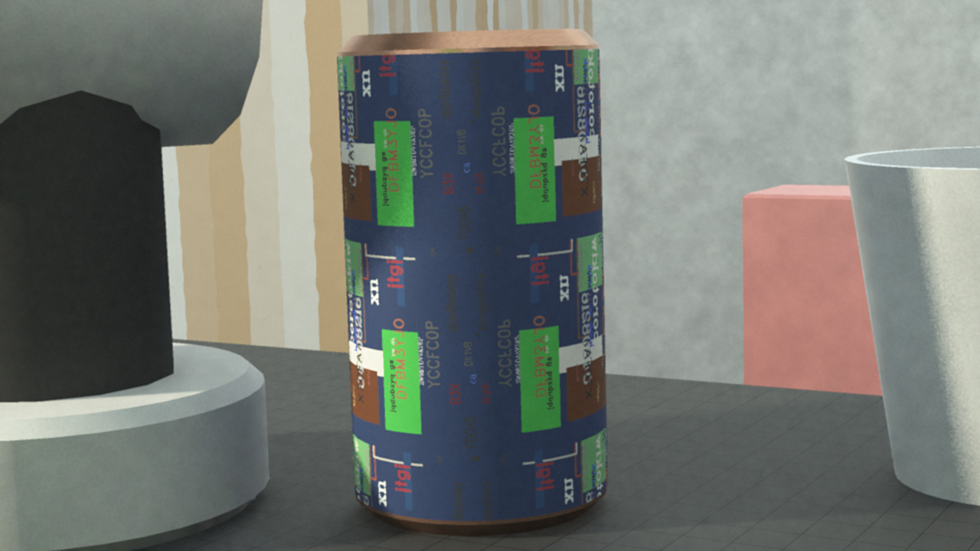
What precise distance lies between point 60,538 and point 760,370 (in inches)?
61.23

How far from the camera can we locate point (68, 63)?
15.06 inches

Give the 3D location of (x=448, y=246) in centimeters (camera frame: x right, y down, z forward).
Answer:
(-1.0, -0.7, 37.9)

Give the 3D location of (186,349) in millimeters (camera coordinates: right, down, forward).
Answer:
(-87, 21, 462)

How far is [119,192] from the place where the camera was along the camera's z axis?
40.1cm

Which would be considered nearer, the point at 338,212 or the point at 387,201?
the point at 387,201

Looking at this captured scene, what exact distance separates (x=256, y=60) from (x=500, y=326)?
9.7cm

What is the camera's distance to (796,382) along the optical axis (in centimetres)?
185.4

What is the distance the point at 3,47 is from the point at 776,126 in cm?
334.3

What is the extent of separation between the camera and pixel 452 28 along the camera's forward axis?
1870mm

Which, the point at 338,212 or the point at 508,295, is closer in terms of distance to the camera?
the point at 508,295

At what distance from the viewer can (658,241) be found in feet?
12.009

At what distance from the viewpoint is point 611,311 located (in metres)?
3.686

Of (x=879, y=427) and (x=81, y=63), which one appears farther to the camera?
(x=879, y=427)

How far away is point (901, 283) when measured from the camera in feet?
1.330

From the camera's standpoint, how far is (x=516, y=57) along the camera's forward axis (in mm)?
374

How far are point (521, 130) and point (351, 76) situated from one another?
4.5cm
